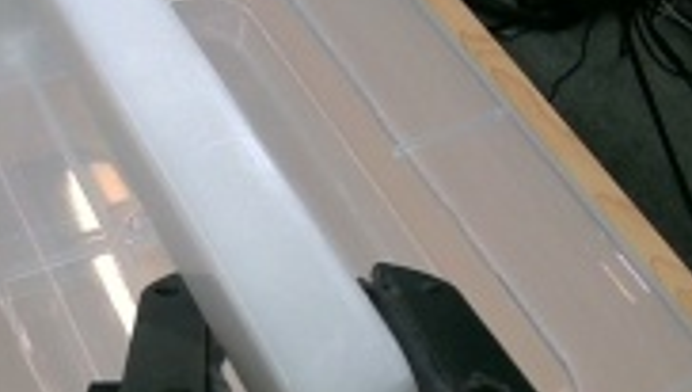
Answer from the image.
More than 20 cm between the camera and the spot at (503,238)?

Yes

Depth estimate for the spot at (416,78), please. Report lengths in centimeters.

Around 45.8 cm

The spot at (245,1) is less than 100 cm from camera, true?

Yes

Distance between the spot at (278,115) and the spot at (453,211) please
Report lengths in centimeters.

Around 9.6 cm

Say the depth of the spot at (453,211). Report lengths in centimeters.

Around 40.5 cm

What's the distance from my viewpoint to the spot at (253,51), in centimeters?

Around 43.3 cm

From this vantage point, how far off is the spot at (457,146), in centimeters?

Around 43.3 cm

